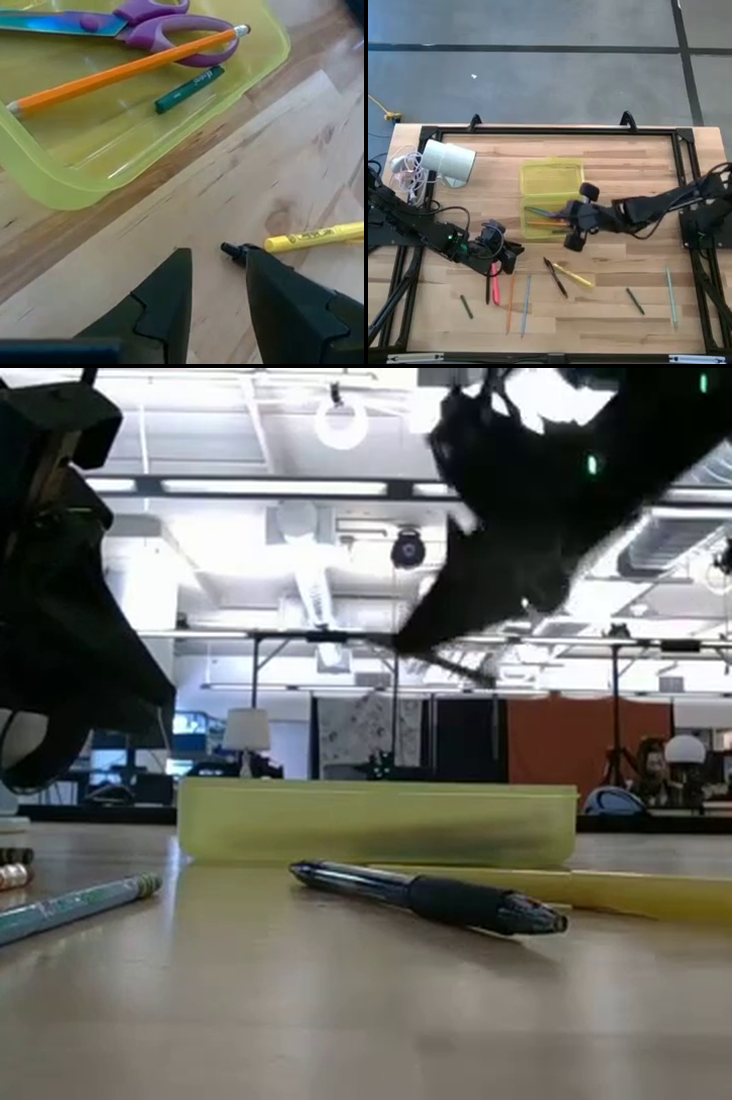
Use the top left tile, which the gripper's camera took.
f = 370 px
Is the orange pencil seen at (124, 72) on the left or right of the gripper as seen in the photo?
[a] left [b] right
a
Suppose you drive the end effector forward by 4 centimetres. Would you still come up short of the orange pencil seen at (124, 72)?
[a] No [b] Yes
b
